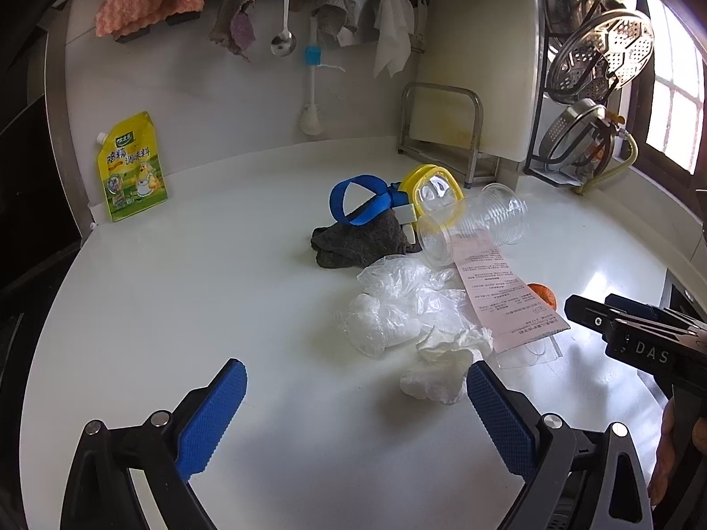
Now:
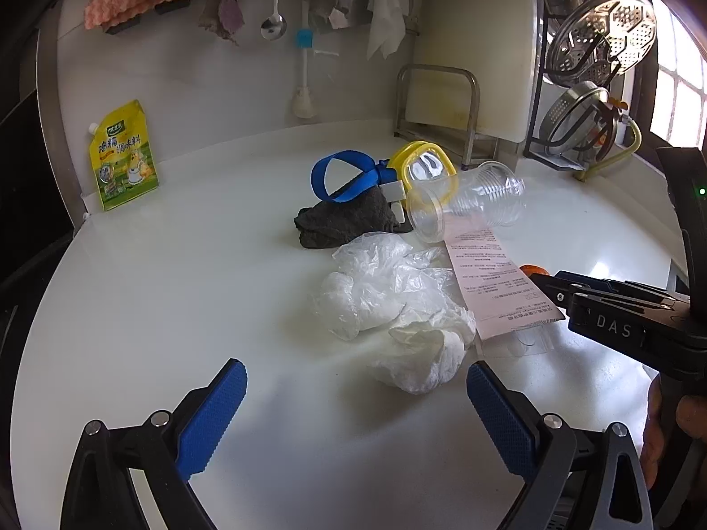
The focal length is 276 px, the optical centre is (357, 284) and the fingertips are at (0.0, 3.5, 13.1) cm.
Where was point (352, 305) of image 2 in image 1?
[379, 325]
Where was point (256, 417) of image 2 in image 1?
[268, 422]
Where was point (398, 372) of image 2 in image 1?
[431, 387]
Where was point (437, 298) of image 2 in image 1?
[454, 317]
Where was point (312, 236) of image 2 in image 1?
[328, 256]
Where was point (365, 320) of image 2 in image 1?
[390, 338]
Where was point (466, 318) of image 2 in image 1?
[487, 336]
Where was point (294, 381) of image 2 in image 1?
[313, 392]
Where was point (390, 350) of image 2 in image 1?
[417, 367]
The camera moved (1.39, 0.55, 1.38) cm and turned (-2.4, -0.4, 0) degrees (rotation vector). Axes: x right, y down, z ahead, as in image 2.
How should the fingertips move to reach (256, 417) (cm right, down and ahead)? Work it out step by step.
In image 1: (268, 422)
Lens distortion: too large to triangulate
Estimated depth ≈ 12.9 cm
Right of the camera ≈ -5.4 cm
Down from the camera ≈ 7.1 cm
Offset = (right, down, depth) − fingertips = (-5.4, 7.1, 12.9) − (0.0, 3.5, 13.1) = (-5.4, 3.6, -0.2) cm
Would closing now pinch that exact spot? no
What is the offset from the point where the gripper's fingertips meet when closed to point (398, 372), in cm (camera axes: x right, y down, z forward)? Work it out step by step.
In image 1: (431, 387)
Lens distortion: too large to triangulate
Estimated depth ≈ 12.9 cm
Right of the camera ≈ 2.0 cm
Down from the camera ≈ 4.3 cm
Offset = (right, down, depth) − fingertips = (2.0, 4.3, 12.9) − (0.0, 3.5, 13.1) = (2.0, 0.8, -0.2) cm
Would closing now pinch that exact spot? maybe
